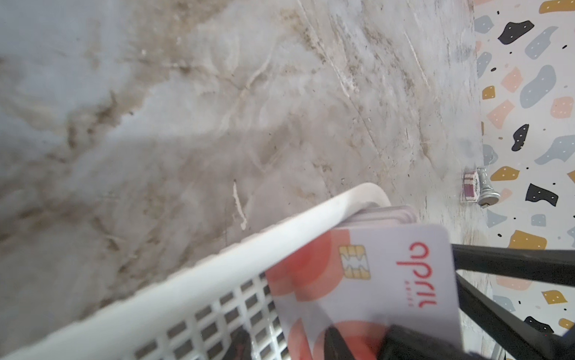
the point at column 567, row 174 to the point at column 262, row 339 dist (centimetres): 58
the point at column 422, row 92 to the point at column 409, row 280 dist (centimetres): 23
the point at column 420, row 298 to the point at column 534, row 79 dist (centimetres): 56
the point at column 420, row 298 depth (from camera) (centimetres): 7
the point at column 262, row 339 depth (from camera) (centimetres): 10
